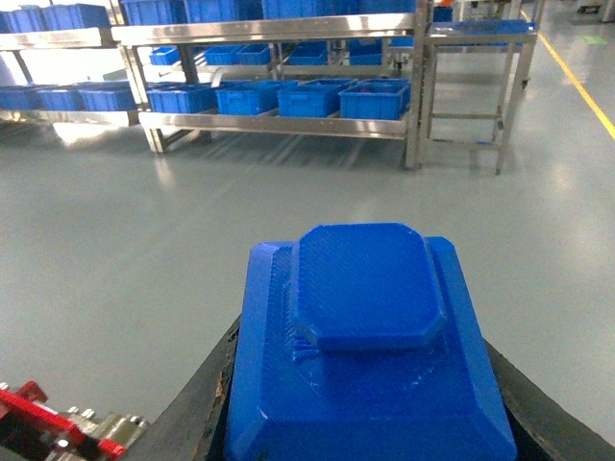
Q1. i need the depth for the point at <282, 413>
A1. 2.4 in

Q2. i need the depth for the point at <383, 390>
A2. 2.5 in

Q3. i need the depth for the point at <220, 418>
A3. 2.5 in

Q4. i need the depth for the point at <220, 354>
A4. 3.0 in

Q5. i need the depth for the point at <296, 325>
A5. 2.4 in

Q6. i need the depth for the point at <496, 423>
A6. 2.4 in

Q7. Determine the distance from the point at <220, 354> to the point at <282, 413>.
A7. 0.8 in

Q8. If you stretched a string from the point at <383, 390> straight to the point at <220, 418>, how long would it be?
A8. 1.1 in

